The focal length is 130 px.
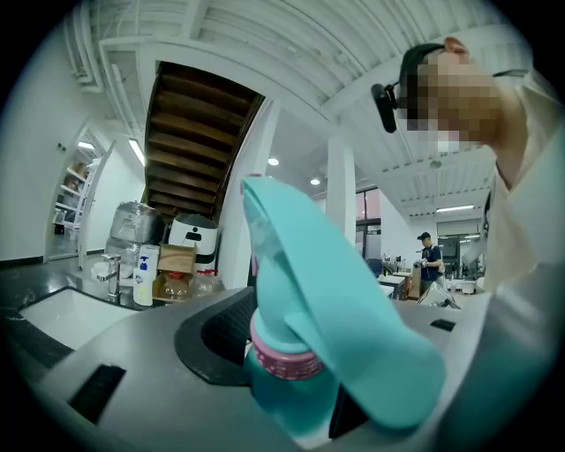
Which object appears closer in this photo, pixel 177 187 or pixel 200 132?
pixel 200 132

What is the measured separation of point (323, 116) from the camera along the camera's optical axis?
4.091ft

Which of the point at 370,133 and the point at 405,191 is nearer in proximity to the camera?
the point at 370,133

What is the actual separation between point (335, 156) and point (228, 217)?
145.2 cm

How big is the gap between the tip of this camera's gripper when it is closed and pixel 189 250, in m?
1.265

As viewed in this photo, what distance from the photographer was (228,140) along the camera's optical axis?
58.50 inches

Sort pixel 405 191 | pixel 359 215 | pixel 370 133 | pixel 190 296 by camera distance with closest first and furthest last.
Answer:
pixel 190 296
pixel 370 133
pixel 405 191
pixel 359 215

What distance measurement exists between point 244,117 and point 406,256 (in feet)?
20.786

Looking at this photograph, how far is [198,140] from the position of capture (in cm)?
143.8

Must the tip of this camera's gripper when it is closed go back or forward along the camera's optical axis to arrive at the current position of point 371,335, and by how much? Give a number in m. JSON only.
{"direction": "back", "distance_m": 0.075}

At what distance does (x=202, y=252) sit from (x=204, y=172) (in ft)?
3.892

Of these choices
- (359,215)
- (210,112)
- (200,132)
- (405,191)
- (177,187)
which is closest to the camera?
(210,112)

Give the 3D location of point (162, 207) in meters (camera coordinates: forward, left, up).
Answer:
(1.974, 2.280, 0.295)

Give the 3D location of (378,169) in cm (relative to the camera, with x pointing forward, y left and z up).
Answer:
(225.8, -187.9, 108.3)

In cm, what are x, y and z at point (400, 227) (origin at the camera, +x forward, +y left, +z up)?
(448.4, -475.2, -15.3)

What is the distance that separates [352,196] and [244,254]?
117.2cm

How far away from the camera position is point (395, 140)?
148.8cm

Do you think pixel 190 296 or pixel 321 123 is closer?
pixel 190 296

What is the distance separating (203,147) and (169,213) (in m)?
1.456

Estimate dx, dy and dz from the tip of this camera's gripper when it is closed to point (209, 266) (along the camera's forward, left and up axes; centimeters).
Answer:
(119.2, 82.5, -41.0)

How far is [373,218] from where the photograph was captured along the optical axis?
18.333ft

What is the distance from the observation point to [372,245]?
5.370 meters

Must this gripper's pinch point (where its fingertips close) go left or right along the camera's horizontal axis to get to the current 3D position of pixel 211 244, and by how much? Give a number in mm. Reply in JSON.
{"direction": "left", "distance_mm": 823}

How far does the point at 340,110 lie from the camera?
3.893 feet

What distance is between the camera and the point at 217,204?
7.959 feet

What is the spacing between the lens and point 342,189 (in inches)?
49.61

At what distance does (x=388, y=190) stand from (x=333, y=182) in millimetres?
2406
